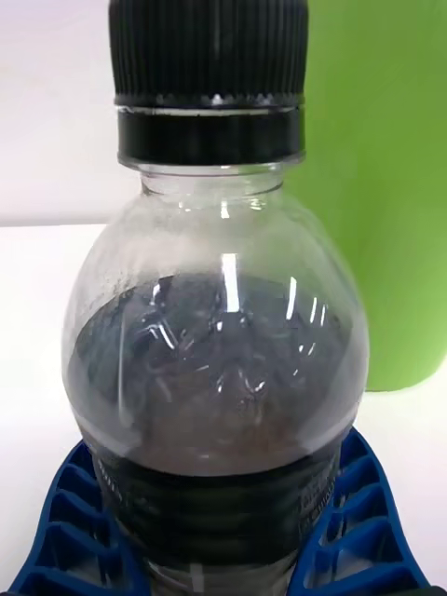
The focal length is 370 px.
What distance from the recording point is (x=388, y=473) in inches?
7.24

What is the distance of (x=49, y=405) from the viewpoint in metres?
0.211

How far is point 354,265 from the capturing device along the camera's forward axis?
0.580 feet

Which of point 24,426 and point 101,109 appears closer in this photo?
point 24,426

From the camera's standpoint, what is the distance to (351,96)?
0.461 ft

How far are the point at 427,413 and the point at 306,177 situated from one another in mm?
157

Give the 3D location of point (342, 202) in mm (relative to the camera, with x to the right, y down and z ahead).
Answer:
(54, -44, 163)

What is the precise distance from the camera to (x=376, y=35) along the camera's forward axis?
4.98 inches

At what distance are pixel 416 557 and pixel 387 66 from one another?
194mm

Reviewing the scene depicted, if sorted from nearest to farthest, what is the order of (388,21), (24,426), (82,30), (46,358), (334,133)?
(388,21) < (334,133) < (24,426) < (46,358) < (82,30)

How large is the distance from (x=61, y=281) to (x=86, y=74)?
0.629 feet

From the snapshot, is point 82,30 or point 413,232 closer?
point 413,232

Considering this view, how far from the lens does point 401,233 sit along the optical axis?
161 mm

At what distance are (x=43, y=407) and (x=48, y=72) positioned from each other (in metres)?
0.298

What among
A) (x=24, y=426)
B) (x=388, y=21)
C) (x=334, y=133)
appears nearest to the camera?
(x=388, y=21)

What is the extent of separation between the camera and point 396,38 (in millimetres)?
124

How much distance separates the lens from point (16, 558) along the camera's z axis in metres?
0.148

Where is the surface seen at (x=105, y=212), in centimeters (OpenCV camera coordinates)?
(-13.0, -9.7, 40.7)

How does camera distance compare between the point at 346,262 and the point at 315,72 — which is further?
the point at 346,262

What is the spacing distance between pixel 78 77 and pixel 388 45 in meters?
0.303

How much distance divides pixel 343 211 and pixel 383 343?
0.080 m

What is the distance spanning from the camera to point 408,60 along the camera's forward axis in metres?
0.126

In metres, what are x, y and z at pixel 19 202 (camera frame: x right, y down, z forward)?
(-0.220, -0.106, 0.394)
